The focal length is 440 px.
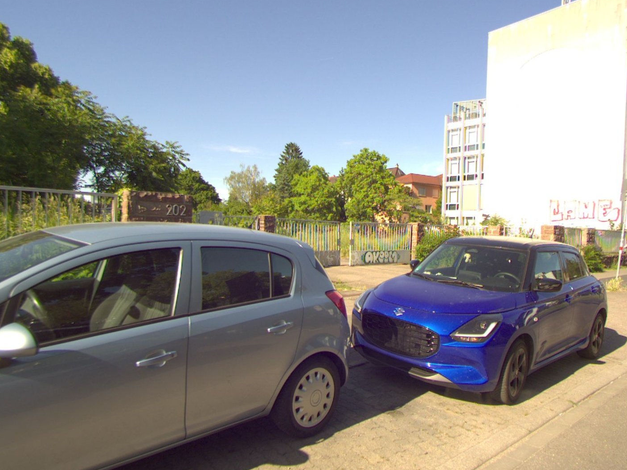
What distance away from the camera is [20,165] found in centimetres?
1712

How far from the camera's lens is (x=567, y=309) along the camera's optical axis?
4.86 m

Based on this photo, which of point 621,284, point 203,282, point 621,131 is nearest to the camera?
point 203,282

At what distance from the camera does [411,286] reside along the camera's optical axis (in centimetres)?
457

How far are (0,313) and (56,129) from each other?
40.3ft

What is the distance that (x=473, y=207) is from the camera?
55599mm

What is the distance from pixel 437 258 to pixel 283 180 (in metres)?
72.8

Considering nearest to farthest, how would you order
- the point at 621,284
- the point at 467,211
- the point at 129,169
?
the point at 621,284 < the point at 129,169 < the point at 467,211

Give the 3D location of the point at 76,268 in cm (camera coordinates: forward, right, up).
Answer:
(222, -119, -17)

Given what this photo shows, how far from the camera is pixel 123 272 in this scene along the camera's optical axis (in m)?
3.55

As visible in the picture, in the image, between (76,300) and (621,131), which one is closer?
(76,300)

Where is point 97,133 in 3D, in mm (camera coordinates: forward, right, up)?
(14235, -6936, 3124)

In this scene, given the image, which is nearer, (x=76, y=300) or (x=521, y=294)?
(x=76, y=300)

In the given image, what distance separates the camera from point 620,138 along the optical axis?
121ft

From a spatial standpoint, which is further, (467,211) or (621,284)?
(467,211)

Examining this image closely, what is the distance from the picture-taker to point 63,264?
7.13ft

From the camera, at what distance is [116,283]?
3.53 metres

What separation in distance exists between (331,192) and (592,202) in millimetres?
41445

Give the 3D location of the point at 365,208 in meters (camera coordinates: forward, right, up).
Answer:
(61.94, 7.27, 3.61)

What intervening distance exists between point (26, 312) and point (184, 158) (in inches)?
542

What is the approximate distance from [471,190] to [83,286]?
57.0 m

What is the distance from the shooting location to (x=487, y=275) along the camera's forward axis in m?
4.72

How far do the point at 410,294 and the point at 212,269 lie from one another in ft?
7.50
